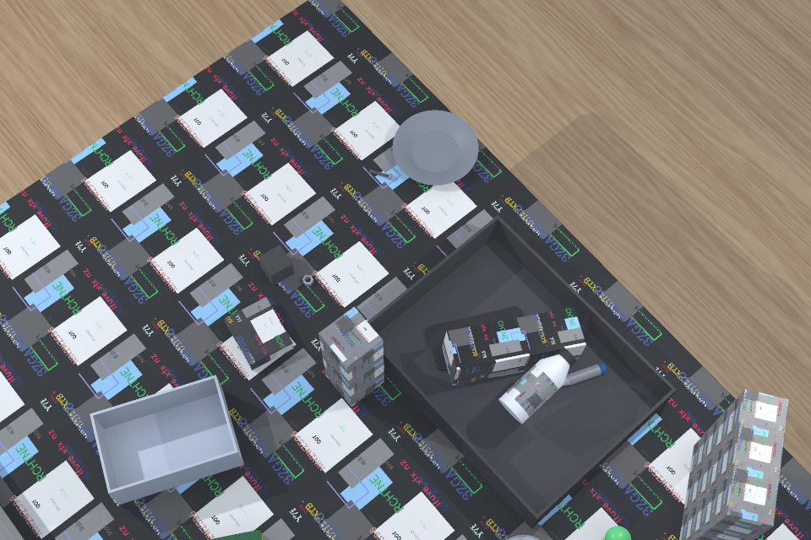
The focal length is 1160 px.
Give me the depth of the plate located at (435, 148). 2.04 meters, roughly.
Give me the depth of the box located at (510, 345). 1.80 meters, roughly.
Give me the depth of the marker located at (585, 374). 1.85 meters, roughly.
